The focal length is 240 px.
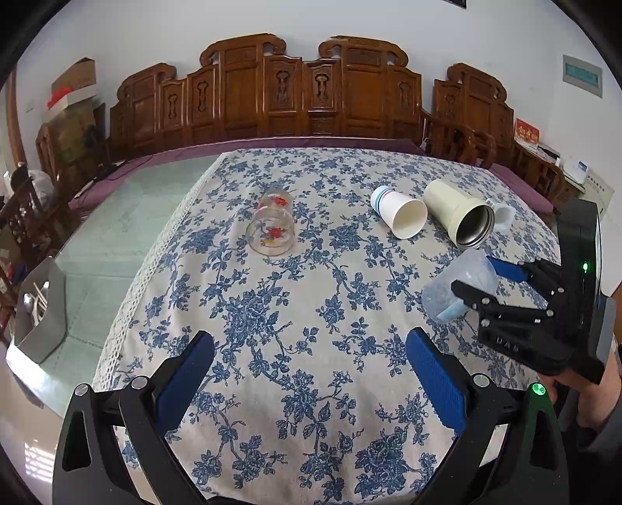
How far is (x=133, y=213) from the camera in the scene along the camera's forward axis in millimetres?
447

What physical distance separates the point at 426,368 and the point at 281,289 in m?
0.221

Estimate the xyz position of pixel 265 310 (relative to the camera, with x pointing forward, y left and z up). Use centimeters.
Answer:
(26.9, 5.2, -5.3)

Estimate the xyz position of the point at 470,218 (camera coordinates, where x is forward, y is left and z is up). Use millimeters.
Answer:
(355, -287, 82)

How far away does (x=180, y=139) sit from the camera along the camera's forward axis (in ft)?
3.897

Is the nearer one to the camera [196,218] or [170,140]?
[196,218]

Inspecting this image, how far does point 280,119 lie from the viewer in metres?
1.162

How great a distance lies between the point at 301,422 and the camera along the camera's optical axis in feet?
0.591

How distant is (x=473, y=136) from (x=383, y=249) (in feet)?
2.647

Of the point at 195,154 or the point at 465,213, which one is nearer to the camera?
the point at 465,213

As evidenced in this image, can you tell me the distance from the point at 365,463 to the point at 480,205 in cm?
38.8

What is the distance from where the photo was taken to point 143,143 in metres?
1.168

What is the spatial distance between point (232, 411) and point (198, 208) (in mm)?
384

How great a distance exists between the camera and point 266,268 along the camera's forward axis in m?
0.318

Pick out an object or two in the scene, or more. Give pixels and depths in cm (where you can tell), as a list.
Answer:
- white paper cup (399, 212): 33.2 cm
- floral tablecloth (296, 311): 26.9 cm
- cream metal tumbler (459, 212): 31.1 cm
- grey box (43, 311)

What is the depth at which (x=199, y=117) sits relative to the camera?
1.131 meters

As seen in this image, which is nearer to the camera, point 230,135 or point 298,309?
point 298,309

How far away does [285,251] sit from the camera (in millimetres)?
341
